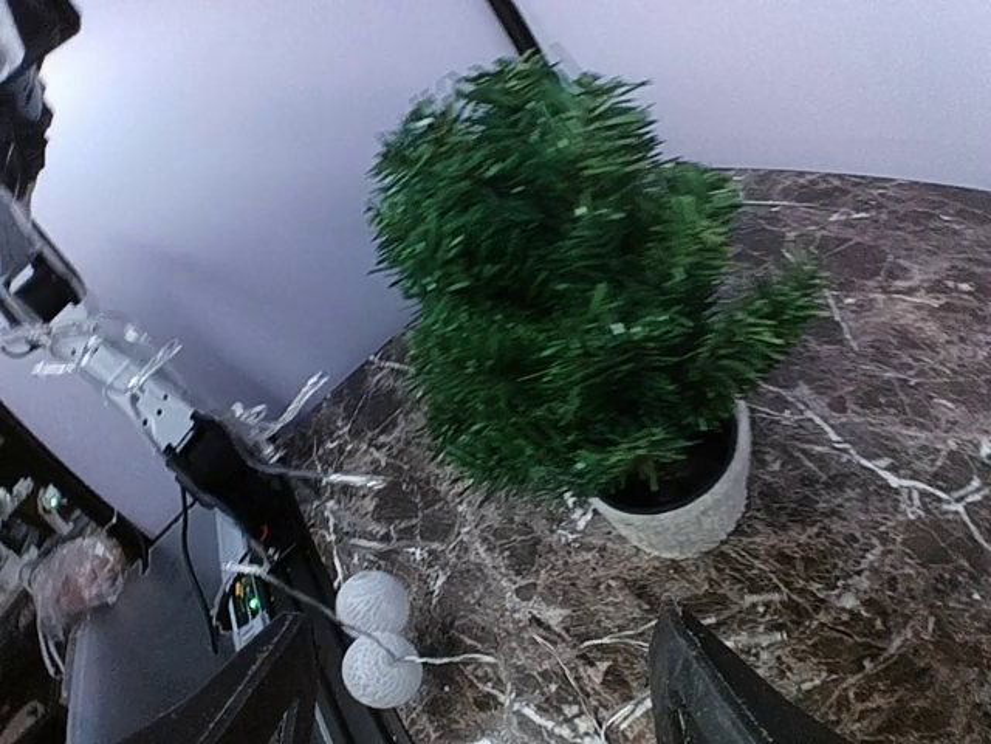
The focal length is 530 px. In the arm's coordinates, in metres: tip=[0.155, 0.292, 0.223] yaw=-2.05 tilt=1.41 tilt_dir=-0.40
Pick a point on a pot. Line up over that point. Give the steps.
Pot: at (678, 530)
Spot straight below the gripper: below the picture
Error right in the picture ≈ 0.033 m
Error up in the picture ≈ 0.124 m
Picture right, in the arm's axes = (cos(yaw), sin(yaw)) = (cos(-2.05), sin(-2.05)) = (-0.461, -0.887)
Picture up, in the arm's axes = (-sin(yaw), cos(yaw)) = (0.887, -0.461)
Move = error right × picture right + error up × picture up = 0.033 × (-0.461, -0.887) + 0.124 × (0.887, -0.461) = (0.095, -0.086) m
Goal = tip + move = (0.155, 0.292) + (0.095, -0.086) = (0.250, 0.206) m
Distance to move = √(0.095² + (-0.086)²) = 0.128 m
Already lined up (within 0.02 m)? 0.128 ≥ 0.02, so no
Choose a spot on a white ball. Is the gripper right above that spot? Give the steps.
White ball: at (383, 682)
Spot straight below the gripper: below the picture
Error right in the picture ≈ -0.156 m
Error up in the picture ≈ 0.073 m
Picture right, in the arm's axes = (cos(yaw), sin(yaw)) = (cos(-2.05), sin(-2.05)) = (-0.461, -0.887)
Picture up, in the arm's axes = (-sin(yaw), cos(yaw)) = (0.887, -0.461)
Move = error right × picture right + error up × picture up = -0.156 × (-0.461, -0.887) + 0.073 × (0.887, -0.461) = (0.137, 0.105) m
Goal = tip + move = (0.155, 0.292) + (0.137, 0.105) = (0.292, 0.397) m
Distance to move = √(0.137² + 0.105²) = 0.173 m
Lined up (within 0.02 m)? 0.173 ≥ 0.02, so no
